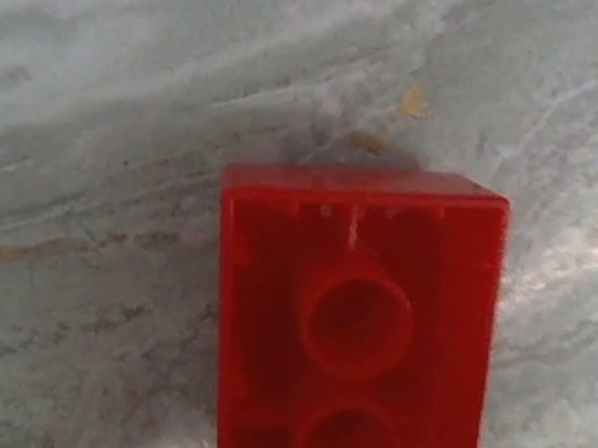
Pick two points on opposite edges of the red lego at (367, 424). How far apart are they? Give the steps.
True span ~ 3.2 cm
Opposite edges: (217, 422), (480, 426)
Span in the image = sqrt((480 - 217)**2 + (426 - 422)**2) = 263 px
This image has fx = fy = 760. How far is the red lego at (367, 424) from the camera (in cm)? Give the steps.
Depth = focal length * true span / span in the image = 760 * 3.2 / 263 = 9.2 cm
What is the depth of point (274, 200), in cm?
8.0
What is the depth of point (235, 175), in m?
0.087
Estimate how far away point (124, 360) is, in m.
0.107
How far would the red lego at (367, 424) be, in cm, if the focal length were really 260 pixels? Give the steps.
Depth = focal length * true span / span in the image = 260 * 3.2 / 263 = 3.2 cm
